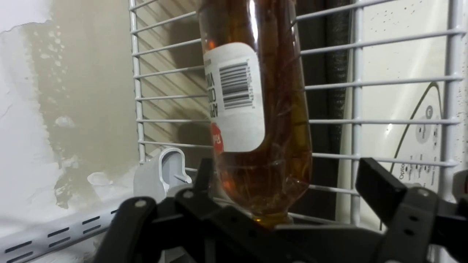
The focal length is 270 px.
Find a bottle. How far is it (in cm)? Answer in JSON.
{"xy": [260, 132], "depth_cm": 15.5}
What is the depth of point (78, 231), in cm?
27.5
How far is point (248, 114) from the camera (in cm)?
15.5
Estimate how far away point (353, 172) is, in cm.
18.7
